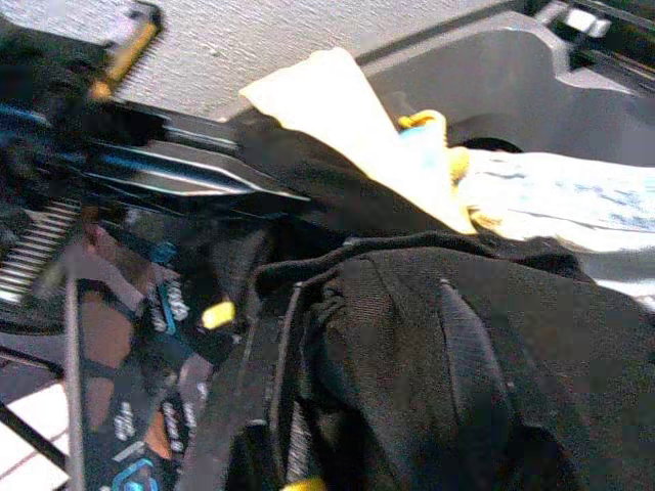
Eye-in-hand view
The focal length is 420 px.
the spot at pixel (419, 276)/the spot at pixel (489, 72) farther from lens: the spot at pixel (489, 72)
the spot at pixel (27, 273) depth estimate: 0.12 m
proximity winner the spot at pixel (12, 248) vs the spot at pixel (607, 39): the spot at pixel (12, 248)
sensor-to-spot at pixel (104, 121) distance: 0.12 m
measured depth of the spot at pixel (338, 401): 0.10 m
